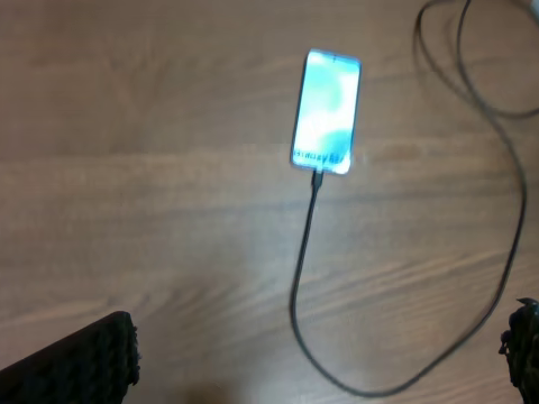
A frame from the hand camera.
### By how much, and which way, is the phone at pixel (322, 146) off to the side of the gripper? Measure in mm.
Right 13 millimeters.

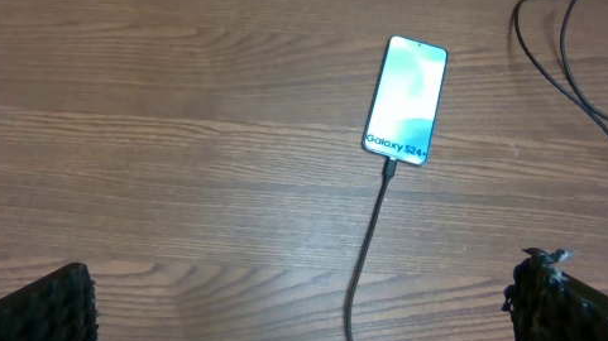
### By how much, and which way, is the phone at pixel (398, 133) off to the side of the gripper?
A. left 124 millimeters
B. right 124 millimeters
B

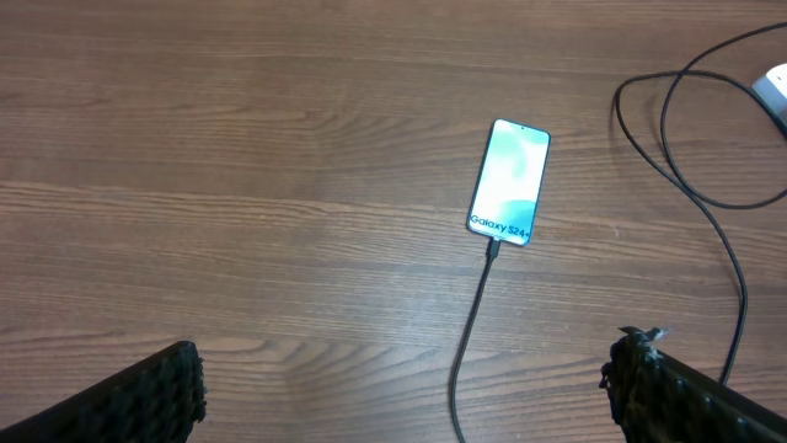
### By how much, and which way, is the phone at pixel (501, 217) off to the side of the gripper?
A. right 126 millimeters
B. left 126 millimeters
A

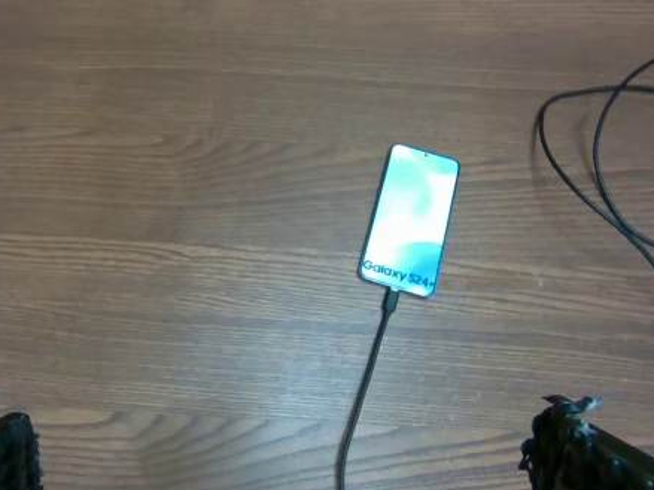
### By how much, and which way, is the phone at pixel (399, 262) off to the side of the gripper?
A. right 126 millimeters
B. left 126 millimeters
A

